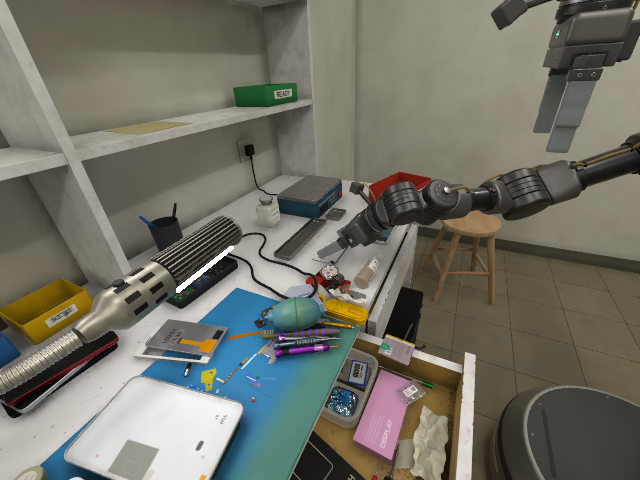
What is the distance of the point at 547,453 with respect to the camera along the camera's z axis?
30.47 inches

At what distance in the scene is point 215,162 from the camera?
1.00 m

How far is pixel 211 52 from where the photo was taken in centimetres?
90.7

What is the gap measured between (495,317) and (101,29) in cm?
188.5

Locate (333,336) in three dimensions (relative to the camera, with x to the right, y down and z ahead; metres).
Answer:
(0.024, 0.172, 0.512)

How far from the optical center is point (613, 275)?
5.792ft

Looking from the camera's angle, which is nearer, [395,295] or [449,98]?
[395,295]

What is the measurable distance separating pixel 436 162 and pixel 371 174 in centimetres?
47.6

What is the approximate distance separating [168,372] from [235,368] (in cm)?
10.9

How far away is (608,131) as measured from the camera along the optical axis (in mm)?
1538

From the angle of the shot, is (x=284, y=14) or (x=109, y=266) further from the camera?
(x=284, y=14)

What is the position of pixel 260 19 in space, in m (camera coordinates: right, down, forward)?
(-0.221, -0.819, 1.070)

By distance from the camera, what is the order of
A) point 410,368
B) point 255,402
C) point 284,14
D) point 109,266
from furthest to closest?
point 284,14
point 109,266
point 410,368
point 255,402

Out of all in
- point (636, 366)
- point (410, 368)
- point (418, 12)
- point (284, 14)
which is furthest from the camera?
point (418, 12)

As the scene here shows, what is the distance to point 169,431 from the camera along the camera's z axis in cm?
37.0

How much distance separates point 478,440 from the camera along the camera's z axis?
1.03 m

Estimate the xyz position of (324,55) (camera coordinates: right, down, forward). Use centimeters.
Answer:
(2.4, -98.6, 153.9)

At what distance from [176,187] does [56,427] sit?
645 mm

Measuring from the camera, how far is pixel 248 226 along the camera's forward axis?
0.91m

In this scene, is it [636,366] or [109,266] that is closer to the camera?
[109,266]

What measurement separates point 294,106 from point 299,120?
6.39 inches

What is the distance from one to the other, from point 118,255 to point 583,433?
1272mm

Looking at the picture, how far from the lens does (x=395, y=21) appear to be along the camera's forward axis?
1718 millimetres
